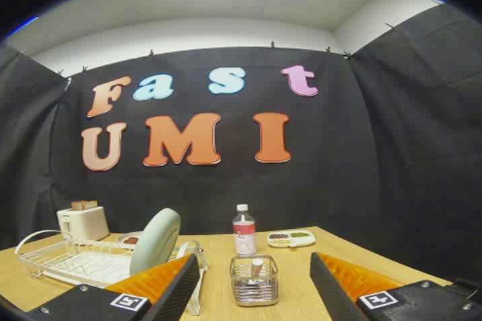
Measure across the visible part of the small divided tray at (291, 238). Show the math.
Physical span ≈ 16.5 cm
Opposite edges: (266, 240), (315, 237)
Apparent span = sqrt((315 - 266)^2 + (240 - 237)^2) = 49 px
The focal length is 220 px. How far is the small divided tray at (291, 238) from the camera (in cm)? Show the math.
Depth = focal length * physical span / apparent span = 220 * 16.5 / 49 = 74.1 cm
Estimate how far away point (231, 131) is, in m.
0.930
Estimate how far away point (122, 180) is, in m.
0.895
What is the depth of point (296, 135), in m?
0.945
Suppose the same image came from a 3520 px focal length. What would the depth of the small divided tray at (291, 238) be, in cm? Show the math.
Depth = focal length * physical span / apparent span = 3520 * 16.5 / 49 = 1185.3 cm
